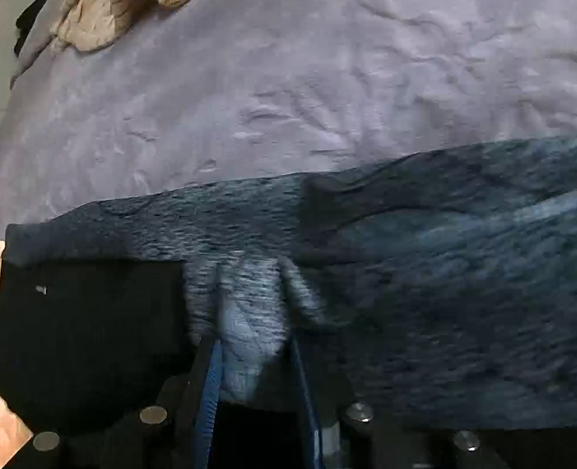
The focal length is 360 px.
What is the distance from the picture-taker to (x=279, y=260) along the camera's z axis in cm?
11.2

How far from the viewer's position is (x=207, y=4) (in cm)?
17.6

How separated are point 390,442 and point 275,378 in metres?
0.051

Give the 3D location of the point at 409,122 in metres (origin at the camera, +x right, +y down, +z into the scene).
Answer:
(0.035, -0.032, 0.095)

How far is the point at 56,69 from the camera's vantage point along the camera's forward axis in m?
0.382

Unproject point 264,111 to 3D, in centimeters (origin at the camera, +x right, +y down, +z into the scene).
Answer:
(-0.8, -4.6, 12.7)

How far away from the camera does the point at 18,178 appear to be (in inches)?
14.24

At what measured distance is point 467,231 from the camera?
81 mm

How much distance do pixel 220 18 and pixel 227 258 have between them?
0.428 ft

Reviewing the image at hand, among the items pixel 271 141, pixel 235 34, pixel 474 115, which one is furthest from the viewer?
pixel 235 34

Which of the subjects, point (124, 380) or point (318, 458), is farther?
point (124, 380)

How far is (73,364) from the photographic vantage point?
167 millimetres

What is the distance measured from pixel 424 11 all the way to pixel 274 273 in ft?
0.331

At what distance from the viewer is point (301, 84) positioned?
0.119 m

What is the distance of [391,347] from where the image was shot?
0.297ft

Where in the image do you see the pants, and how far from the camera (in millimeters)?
(494, 291), 77 millimeters

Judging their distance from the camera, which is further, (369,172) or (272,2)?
(272,2)

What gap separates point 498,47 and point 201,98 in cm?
12.4
